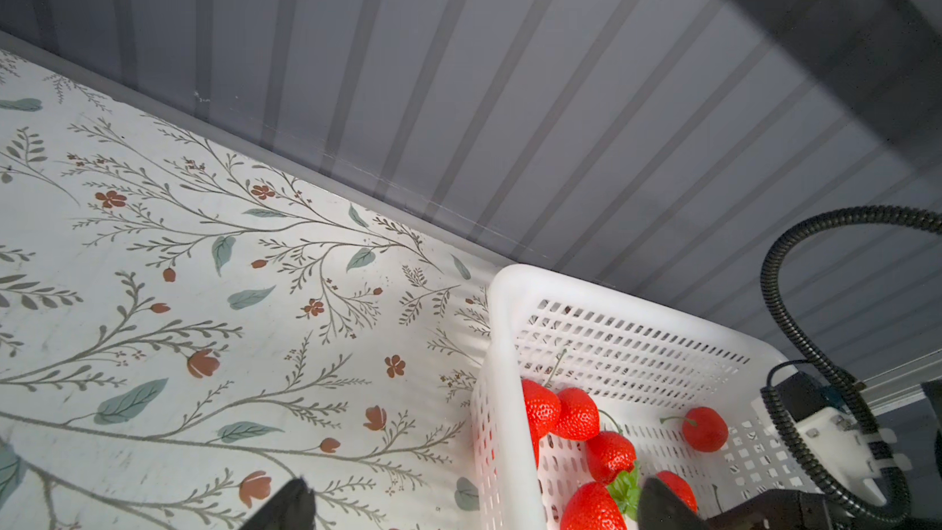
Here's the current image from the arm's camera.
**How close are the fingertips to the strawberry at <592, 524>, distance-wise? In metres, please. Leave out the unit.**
0.193

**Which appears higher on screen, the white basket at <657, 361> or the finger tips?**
The white basket at <657, 361>

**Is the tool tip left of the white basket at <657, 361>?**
Yes

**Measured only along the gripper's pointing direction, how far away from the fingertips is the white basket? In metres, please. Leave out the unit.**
0.203

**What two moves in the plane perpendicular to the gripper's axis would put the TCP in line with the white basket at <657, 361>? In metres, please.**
0.160 right, 0.120 down

